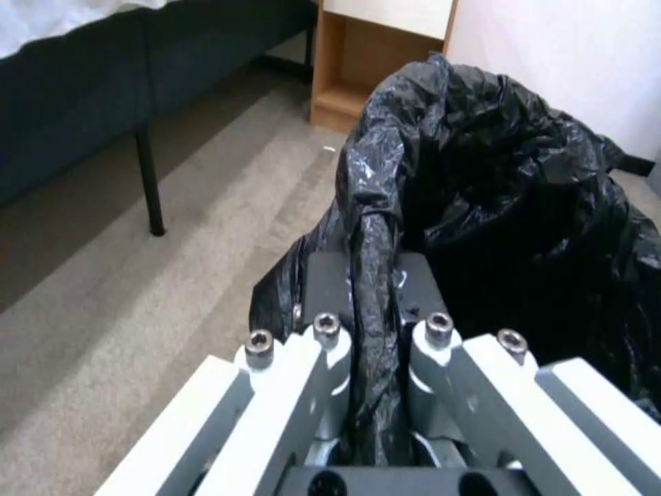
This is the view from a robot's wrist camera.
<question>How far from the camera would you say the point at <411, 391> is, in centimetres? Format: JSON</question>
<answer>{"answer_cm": 9.2}</answer>
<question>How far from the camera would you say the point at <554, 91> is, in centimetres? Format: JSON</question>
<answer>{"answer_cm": 125.0}</answer>
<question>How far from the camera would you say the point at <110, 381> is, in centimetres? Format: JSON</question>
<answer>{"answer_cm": 47.6}</answer>
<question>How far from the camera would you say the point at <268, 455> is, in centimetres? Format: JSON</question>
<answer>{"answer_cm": 6.1}</answer>
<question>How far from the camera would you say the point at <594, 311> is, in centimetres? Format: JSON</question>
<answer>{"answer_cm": 20.3}</answer>
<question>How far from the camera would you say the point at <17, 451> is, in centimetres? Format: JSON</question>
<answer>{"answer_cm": 40.3}</answer>
